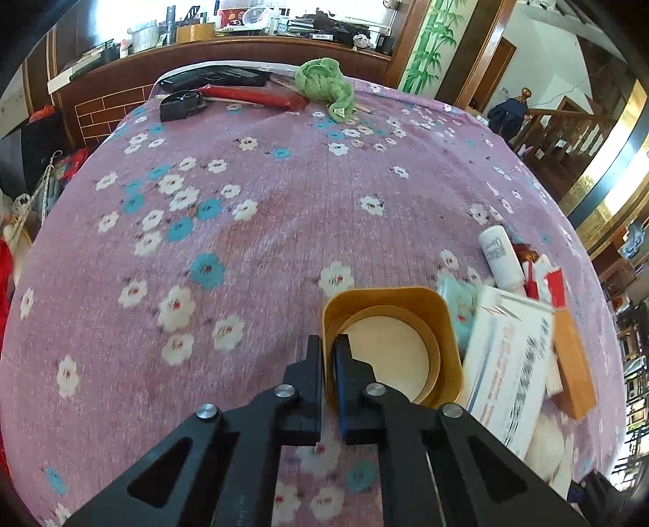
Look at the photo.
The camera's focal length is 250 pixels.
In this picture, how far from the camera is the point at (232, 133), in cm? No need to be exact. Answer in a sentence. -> The camera is separated from the point at (232, 133) by 23 centimetres.
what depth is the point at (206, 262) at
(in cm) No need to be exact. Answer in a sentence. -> Measured from the camera, the point at (206, 262) is 14 centimetres away.
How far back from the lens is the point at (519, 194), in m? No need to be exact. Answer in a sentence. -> Along the camera's viewing axis, the point at (519, 194) is 0.33 metres out.
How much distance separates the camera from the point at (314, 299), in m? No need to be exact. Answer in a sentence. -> In camera coordinates, the point at (314, 299) has a depth of 0.15 metres.
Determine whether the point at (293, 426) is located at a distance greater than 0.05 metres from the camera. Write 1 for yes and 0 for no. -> 1
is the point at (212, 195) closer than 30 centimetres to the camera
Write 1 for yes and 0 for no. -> 1
